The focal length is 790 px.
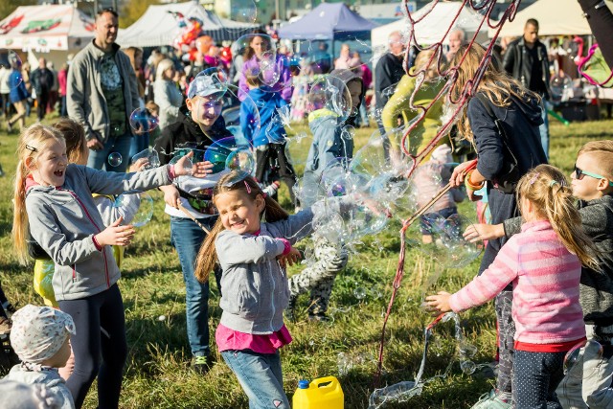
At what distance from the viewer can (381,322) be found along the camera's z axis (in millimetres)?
5129

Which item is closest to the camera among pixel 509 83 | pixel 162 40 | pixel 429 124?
pixel 509 83

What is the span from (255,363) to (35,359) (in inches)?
39.0

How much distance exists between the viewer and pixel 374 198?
3.89 metres

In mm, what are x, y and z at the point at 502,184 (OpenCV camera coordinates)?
(986, -101, 3977)

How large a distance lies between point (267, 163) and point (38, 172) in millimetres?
4409

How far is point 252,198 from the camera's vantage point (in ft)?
11.4

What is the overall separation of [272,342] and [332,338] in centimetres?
154

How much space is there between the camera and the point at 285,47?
640 centimetres

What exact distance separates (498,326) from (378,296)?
1.66 metres

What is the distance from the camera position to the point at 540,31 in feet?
61.0

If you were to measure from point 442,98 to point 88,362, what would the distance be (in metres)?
2.98

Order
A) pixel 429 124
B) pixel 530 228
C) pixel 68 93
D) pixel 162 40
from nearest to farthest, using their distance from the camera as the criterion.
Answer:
pixel 530 228 → pixel 429 124 → pixel 68 93 → pixel 162 40

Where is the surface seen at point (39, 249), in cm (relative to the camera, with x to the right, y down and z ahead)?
(-124, 21, 367)

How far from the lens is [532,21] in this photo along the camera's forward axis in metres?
10.9

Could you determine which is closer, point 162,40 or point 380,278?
point 380,278

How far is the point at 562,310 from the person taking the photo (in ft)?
10.8

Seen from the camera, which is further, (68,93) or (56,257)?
(68,93)

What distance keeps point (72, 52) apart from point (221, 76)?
33423 millimetres

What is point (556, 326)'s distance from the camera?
3.29 meters

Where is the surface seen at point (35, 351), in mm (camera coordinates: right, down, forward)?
(-904, 489, 2637)

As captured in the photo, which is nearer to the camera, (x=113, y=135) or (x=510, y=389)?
(x=510, y=389)

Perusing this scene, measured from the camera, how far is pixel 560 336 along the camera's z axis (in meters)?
3.29
